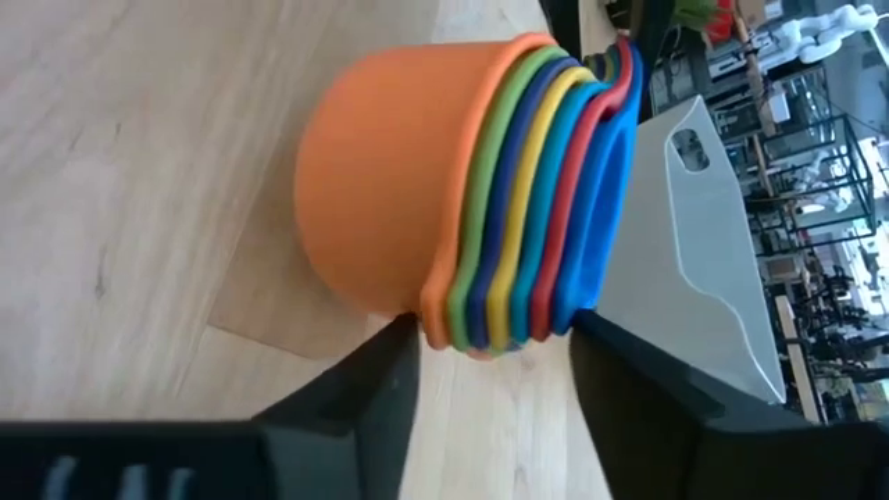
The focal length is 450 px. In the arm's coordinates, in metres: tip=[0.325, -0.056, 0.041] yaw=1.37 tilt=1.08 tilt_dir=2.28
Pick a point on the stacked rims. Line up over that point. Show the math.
Stacked rims: pixel (528, 264)
Where the gripper would land: (489, 329)
Gap right in the image ≈ -0.015 m (measured parallel to the ground, though from here the point appears right of the landing spot)
Gap up in the image ≈ 0.007 m
Image right, in the arm's axes = (cos(yaw), sin(yaw)) = (cos(1.37), sin(1.37)) = (0.199, 0.980)
Image up, in the arm's axes = (-sin(yaw), cos(yaw)) = (-0.980, 0.199)
Move = gap right · image right + gap up · image up = -0.015 · (0.199, 0.980) + 0.007 · (-0.980, 0.199) = (-0.010, -0.013) m
Goal = tip + move = (0.325, -0.056) + (-0.010, -0.013) = (0.315, -0.069) m
Length of the move = √((-0.010)² + (-0.013)²) = 0.016 m
Lined up before the move (within 0.02 m)? 0.016 < 0.02, so yes
